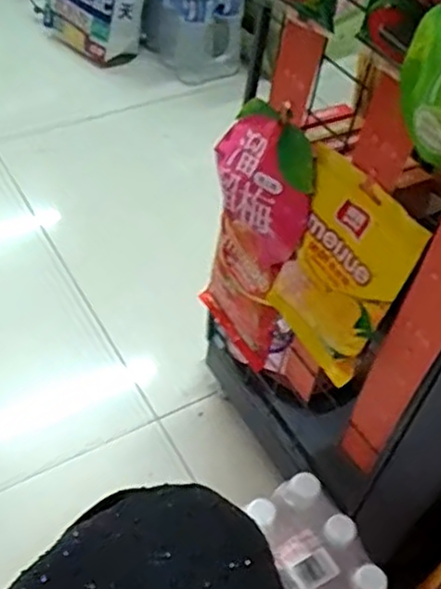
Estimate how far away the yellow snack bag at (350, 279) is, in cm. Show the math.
Opposite edges: (319, 144), (341, 386)
True size: about 23.5 cm
Apparent size = sqrt((341 - 319)^2 + (386 - 144)^2) = 243 px
Focal length: about 680 px
Distance = focal length * true size / apparent size = 680 * 23.5 / 243 = 65.8 cm
